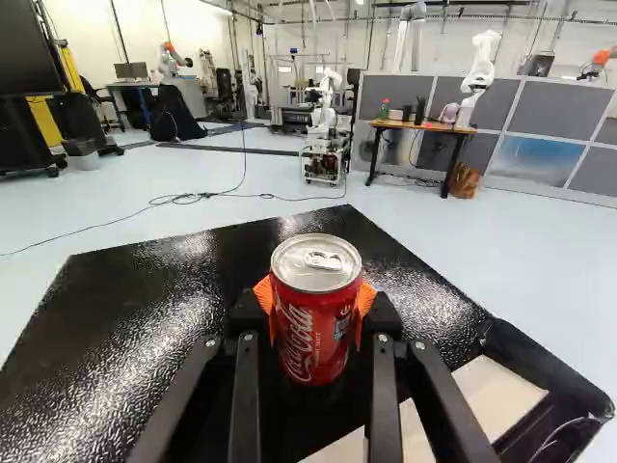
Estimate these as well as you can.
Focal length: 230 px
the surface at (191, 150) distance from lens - 13.2 feet
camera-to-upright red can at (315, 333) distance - 0.5 feet
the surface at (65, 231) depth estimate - 6.0 feet
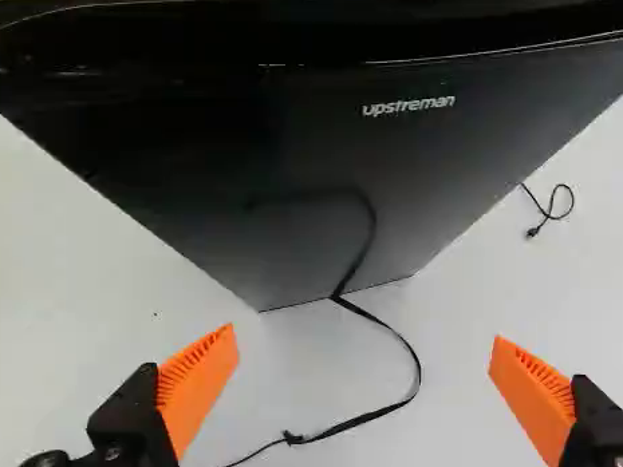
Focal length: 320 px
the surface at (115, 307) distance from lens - 3.0 feet
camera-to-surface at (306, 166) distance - 1.0 feet
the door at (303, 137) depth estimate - 0.9 feet
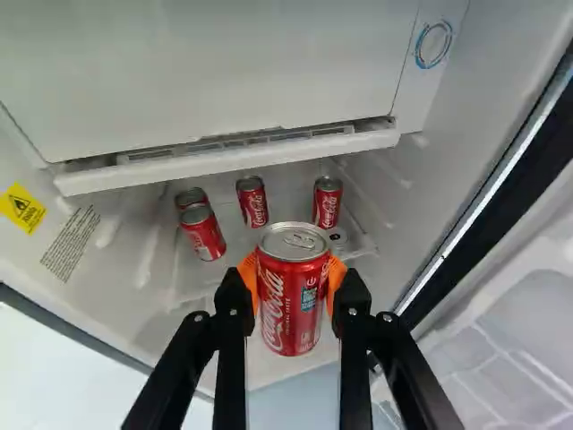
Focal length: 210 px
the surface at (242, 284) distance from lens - 0.5 feet
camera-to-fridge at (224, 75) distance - 0.6 feet
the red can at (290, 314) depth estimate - 0.5 feet
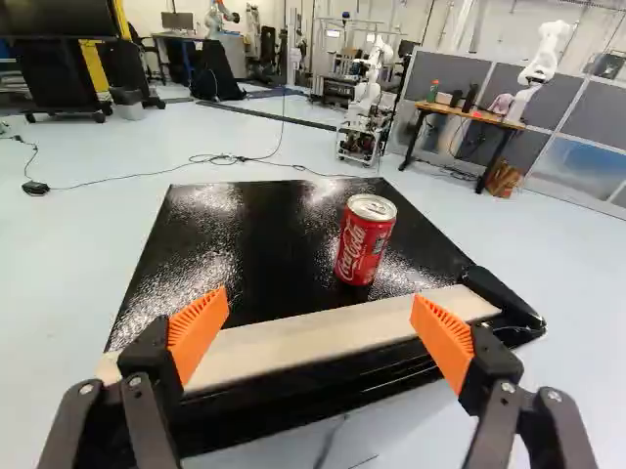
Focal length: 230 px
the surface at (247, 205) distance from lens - 1.4 feet
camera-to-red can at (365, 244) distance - 0.8 feet
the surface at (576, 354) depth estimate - 3.8 feet
